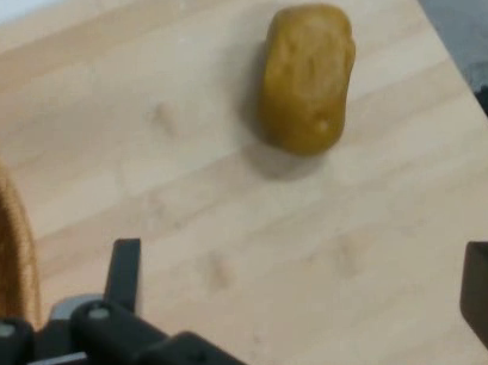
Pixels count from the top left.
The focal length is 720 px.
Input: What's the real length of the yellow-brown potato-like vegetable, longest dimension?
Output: I'd guess 93 millimetres.
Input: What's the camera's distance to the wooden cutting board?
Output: Its depth is about 465 millimetres.
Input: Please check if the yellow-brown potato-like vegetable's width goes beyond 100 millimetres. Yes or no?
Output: no
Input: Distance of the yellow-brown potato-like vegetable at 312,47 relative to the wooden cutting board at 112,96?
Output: I get 130 millimetres.
